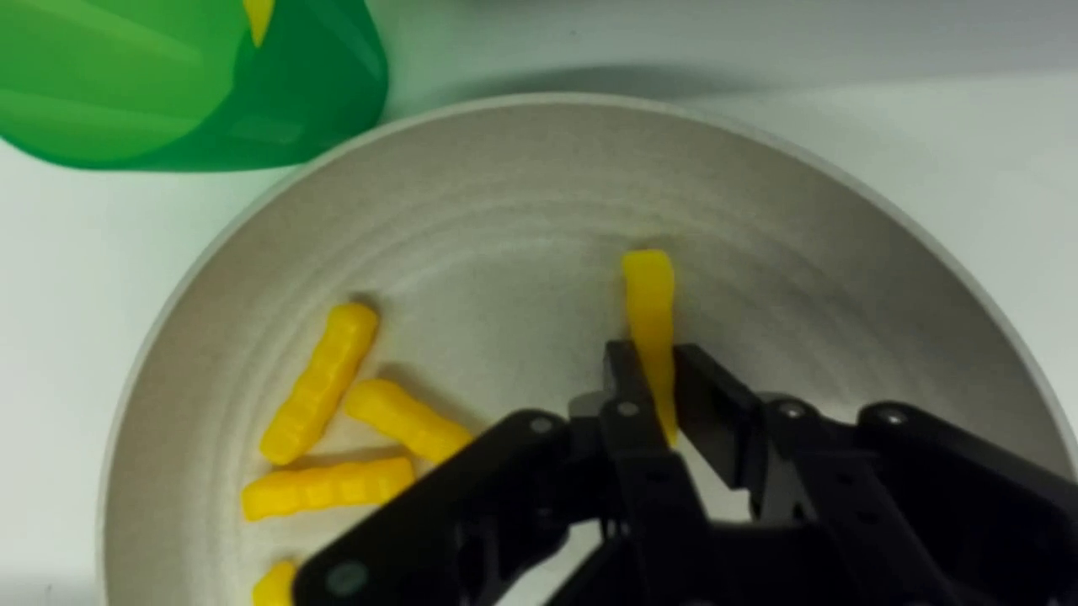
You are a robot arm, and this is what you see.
### Taking the camera as the origin, where is the green cup? Express it as x, y, z in centimeters along x forward, y right, z down.
(14.8, -5.1, -4.7)

